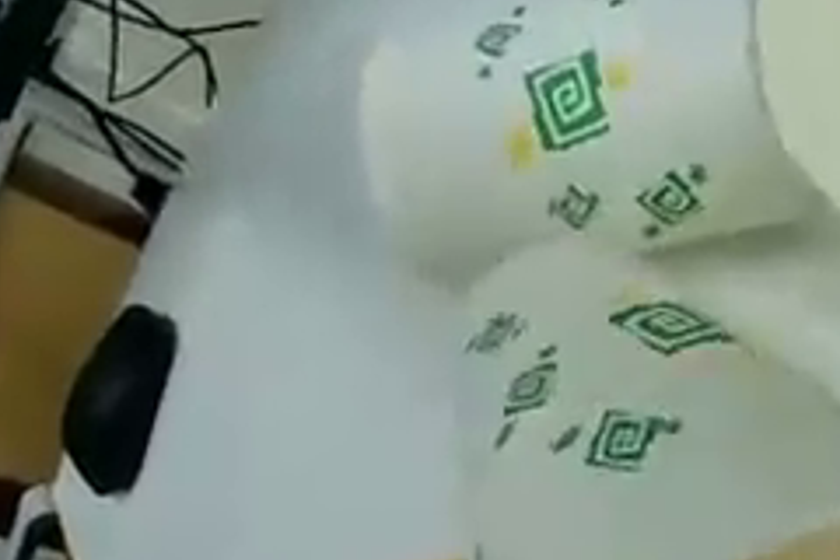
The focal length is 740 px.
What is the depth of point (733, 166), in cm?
13.4
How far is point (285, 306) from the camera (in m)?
0.284
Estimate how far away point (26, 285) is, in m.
1.483
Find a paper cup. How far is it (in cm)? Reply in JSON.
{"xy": [593, 117], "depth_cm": 13.7}
